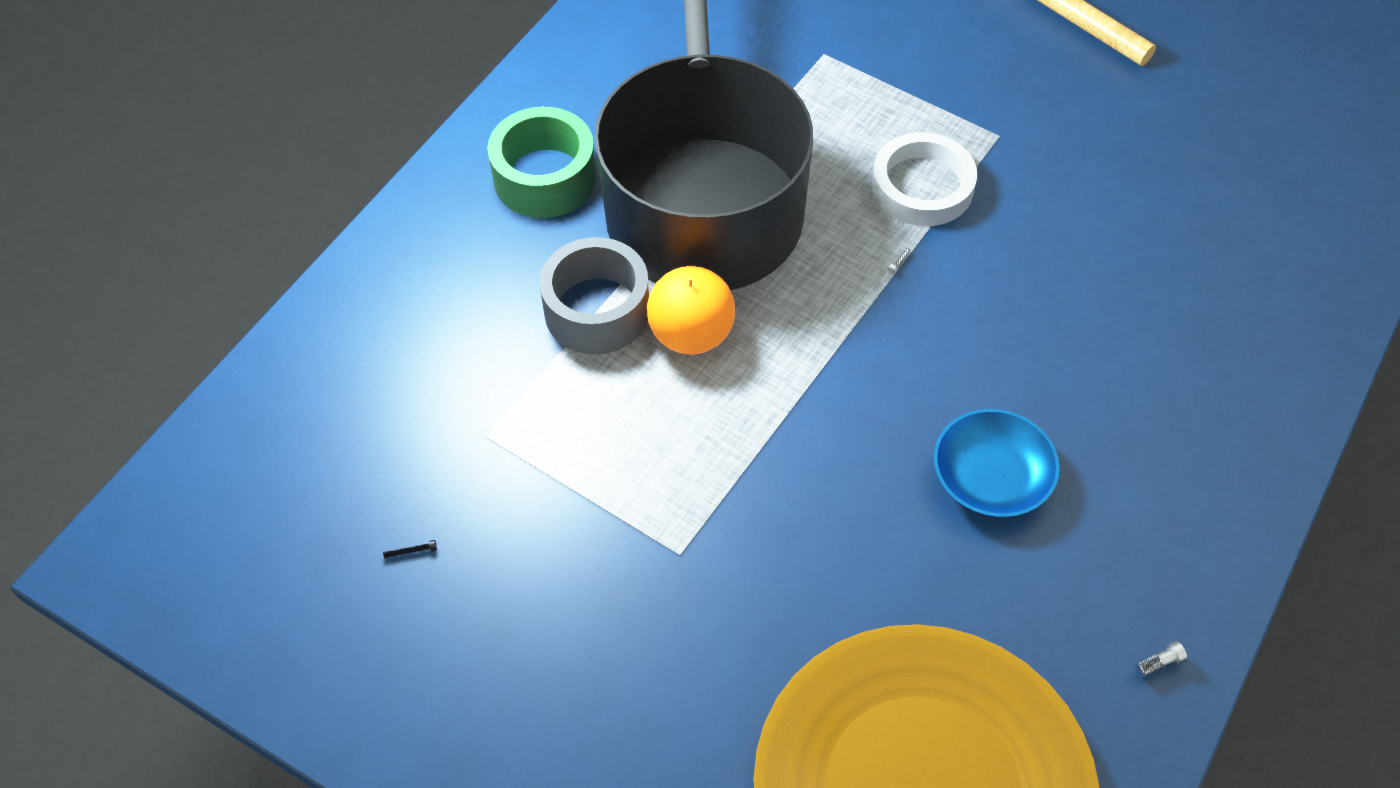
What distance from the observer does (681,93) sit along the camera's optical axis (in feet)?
4.778

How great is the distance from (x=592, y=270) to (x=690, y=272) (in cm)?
12.0

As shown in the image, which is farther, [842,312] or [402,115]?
[402,115]

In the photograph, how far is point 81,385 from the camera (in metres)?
2.097

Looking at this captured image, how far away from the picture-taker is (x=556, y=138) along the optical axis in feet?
4.911

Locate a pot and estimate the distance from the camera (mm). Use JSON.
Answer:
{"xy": [705, 162], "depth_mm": 1495}

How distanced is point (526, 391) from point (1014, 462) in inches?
17.25

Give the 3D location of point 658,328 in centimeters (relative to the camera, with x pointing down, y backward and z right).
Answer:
(-5.8, -133.4, -3.7)

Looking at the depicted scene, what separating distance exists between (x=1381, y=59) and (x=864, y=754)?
956 millimetres

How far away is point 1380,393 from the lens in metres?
2.074

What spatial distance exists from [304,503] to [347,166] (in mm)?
1133

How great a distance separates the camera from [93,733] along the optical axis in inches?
71.65

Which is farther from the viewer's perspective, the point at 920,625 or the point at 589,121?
the point at 589,121

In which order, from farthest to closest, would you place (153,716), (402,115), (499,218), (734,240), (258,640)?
(402,115)
(153,716)
(499,218)
(734,240)
(258,640)

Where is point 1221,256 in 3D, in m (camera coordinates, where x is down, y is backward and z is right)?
(-0.132, -1.433, 0.499)

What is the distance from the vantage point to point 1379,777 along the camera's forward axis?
177.9cm

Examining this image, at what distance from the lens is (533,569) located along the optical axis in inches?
49.49

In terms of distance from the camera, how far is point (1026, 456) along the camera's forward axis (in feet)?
4.288

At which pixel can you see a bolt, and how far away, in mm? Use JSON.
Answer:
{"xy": [411, 549], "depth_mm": 1261}
